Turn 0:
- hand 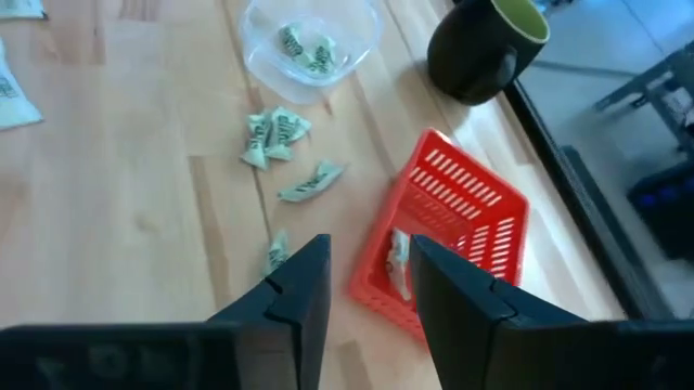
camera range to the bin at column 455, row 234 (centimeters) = 32.6
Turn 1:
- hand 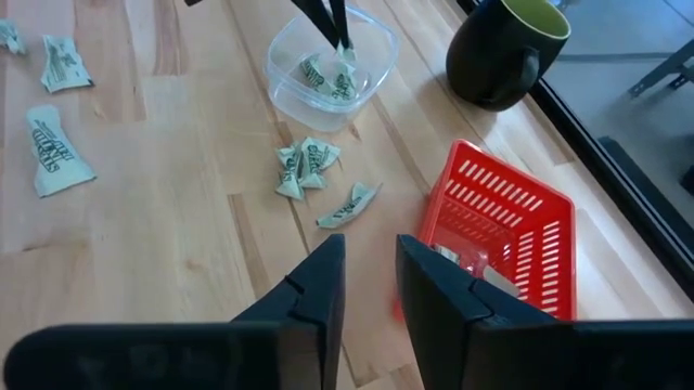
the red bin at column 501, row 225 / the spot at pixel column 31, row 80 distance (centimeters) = 40.2
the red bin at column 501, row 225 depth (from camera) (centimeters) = 32.3
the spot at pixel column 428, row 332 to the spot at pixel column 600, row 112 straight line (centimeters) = 271.7
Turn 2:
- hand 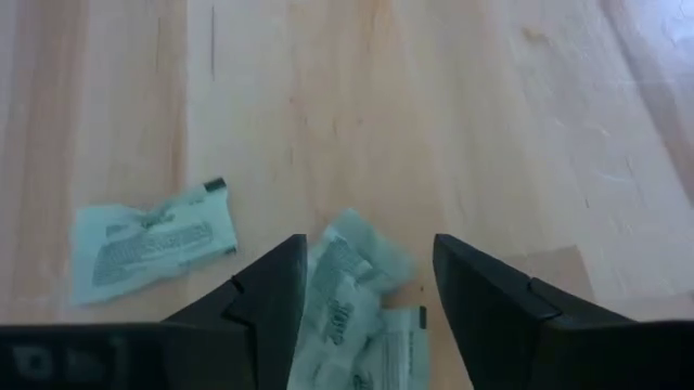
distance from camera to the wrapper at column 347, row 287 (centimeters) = 11.5
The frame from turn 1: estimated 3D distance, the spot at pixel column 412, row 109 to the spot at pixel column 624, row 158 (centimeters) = 224.8
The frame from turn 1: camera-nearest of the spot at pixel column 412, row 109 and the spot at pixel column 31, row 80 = spot at pixel column 31, row 80
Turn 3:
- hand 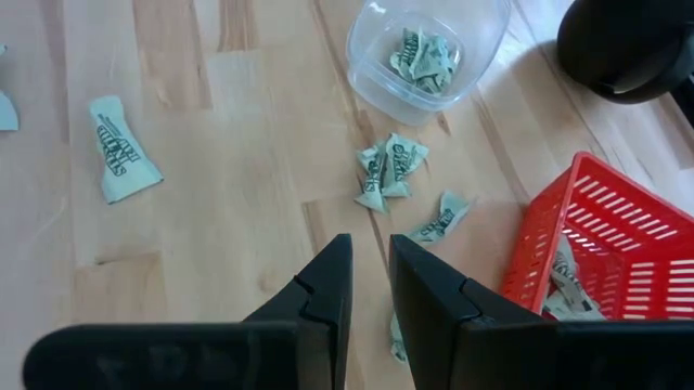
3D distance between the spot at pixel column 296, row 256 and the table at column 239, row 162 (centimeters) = 7.4
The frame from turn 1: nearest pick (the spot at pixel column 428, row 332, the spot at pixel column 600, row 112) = spot at pixel column 428, row 332
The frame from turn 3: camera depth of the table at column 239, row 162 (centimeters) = 23.5
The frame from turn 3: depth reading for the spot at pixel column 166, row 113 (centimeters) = 23.6
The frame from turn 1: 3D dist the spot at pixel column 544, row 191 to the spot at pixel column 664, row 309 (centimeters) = 18.5
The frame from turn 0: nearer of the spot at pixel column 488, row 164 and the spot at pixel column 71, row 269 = spot at pixel column 71, row 269
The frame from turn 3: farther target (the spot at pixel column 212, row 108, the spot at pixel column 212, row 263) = spot at pixel column 212, row 108
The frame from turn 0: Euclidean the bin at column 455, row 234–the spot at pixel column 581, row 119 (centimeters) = 262.9
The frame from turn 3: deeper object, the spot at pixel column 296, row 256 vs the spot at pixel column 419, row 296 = spot at pixel column 296, row 256
